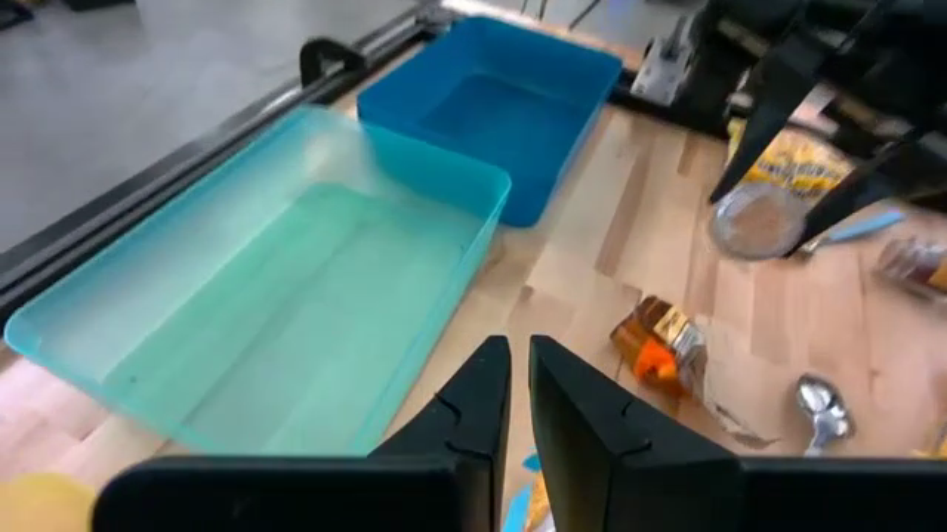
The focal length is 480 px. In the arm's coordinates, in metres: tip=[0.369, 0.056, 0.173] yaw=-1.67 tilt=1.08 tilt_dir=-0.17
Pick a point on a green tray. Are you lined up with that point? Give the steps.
Green tray: pixel (281, 319)
Where the gripper would land if it went straight down: below the image
Error right in the image ≈ -0.124 m
Error up in the image ≈ 0.136 m
Image right, in the arm's axes = (cos(yaw), sin(yaw)) = (cos(-1.67), sin(-1.67)) = (-0.099, -0.995)
Image up, in the arm's axes = (-sin(yaw), cos(yaw)) = (0.995, -0.099)
Move = error right × image right + error up × image up = -0.124 × (-0.099, -0.995) + 0.136 × (0.995, -0.099) = (0.148, 0.110) m
Goal = tip + move = (0.369, 0.056) + (0.148, 0.110) = (0.517, 0.166) m
Distance to move = √(0.148² + 0.110²) = 0.184 m
Lined up (within 0.02 m)? 0.184 ≥ 0.02, so no
